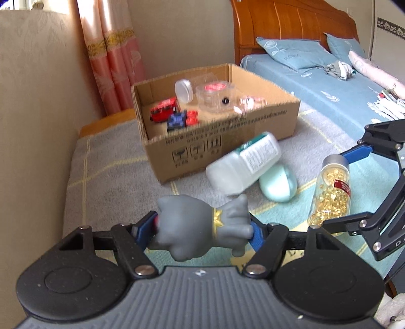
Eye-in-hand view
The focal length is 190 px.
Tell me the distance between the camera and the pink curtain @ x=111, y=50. 508 mm
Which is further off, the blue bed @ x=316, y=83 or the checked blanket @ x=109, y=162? the blue bed
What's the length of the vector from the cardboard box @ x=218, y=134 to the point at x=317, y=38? 1775 mm
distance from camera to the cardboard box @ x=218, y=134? 242 mm
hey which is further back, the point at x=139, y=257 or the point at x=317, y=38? the point at x=317, y=38
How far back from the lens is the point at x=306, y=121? 349 mm
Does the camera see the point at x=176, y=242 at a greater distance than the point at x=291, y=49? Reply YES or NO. NO
